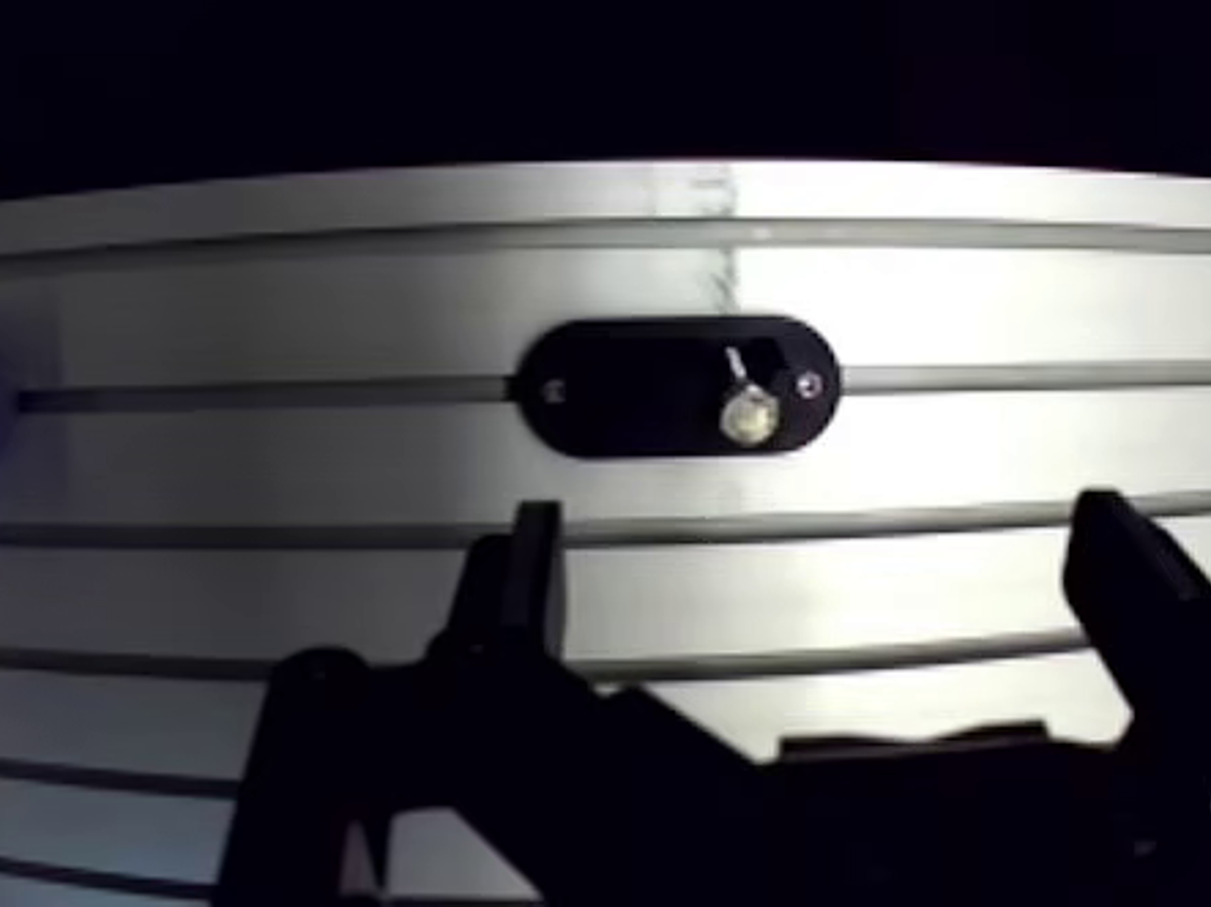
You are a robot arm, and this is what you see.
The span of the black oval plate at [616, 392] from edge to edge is 4.5cm.
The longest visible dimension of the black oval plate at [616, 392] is 10.9cm.
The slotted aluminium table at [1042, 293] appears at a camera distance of 34.8cm.
